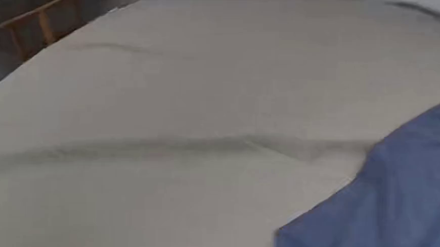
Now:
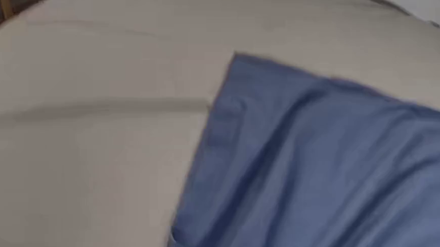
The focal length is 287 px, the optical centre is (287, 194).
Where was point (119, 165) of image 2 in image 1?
[155, 228]
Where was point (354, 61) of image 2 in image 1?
[426, 85]
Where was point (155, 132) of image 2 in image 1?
[200, 183]
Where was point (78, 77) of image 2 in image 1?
[112, 111]
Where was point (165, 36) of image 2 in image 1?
[211, 61]
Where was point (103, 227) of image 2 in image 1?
out of view
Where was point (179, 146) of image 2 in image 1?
[231, 203]
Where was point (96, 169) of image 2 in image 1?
[127, 232]
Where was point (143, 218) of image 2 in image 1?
out of view
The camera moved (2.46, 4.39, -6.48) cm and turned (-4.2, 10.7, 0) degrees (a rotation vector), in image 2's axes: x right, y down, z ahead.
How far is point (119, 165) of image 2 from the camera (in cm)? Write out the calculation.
Match in image 1: (155, 228)
Lens distortion: too large to triangulate
Depth ≈ 27.2 cm
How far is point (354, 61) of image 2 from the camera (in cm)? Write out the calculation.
Match in image 1: (426, 85)
Lens distortion: too large to triangulate
Depth ≈ 54.8 cm
